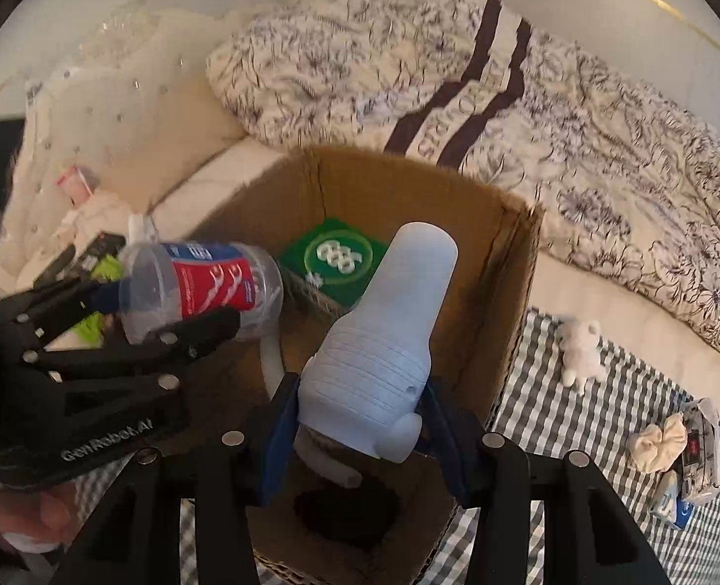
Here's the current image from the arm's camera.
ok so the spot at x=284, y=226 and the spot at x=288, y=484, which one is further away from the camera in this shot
the spot at x=284, y=226
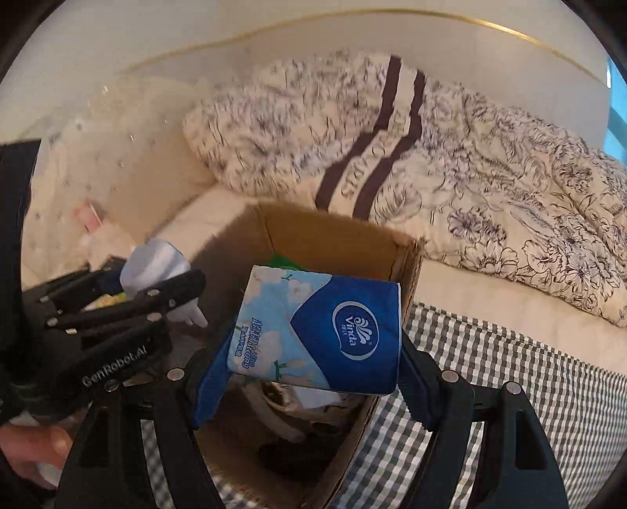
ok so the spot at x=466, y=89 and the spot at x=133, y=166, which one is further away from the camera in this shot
the spot at x=133, y=166
